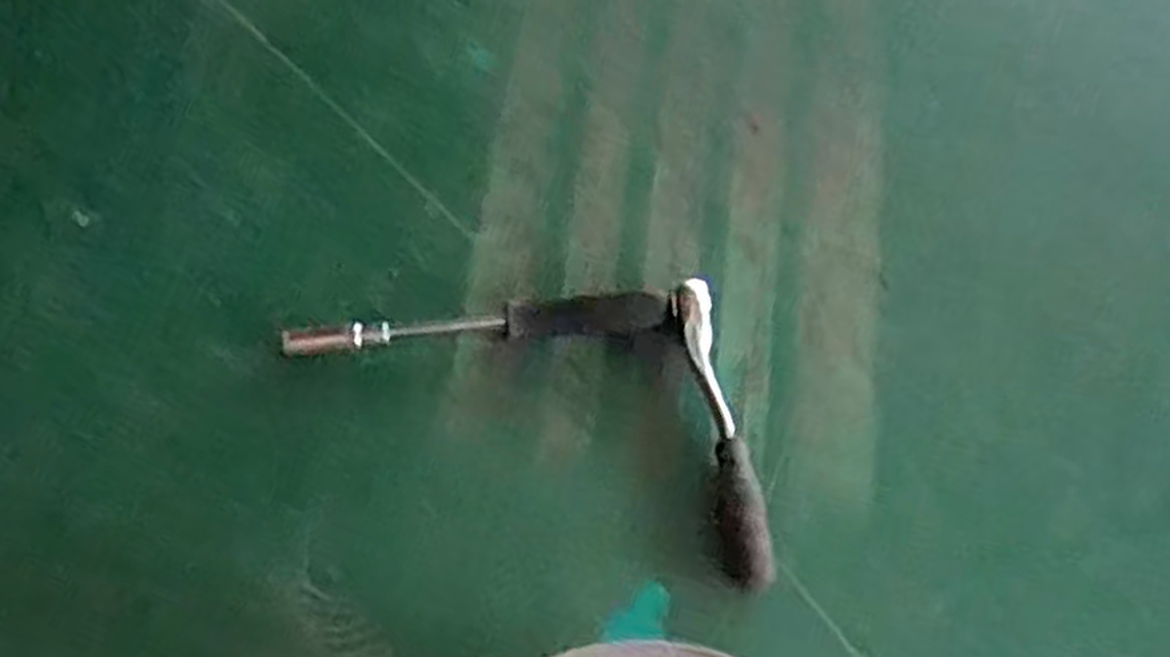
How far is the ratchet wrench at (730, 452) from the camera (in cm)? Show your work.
Edges: (692, 276), (756, 591)
Real size parallel to the image plane ≈ 15.0 cm
Size in the image = √((756 − 692)² + (591 − 276)²) = 321 px
Focal length ≈ 1050 px
Depth = focal length × real size / size in the image = 1050 × 15.0 / 321 = 49.1 cm
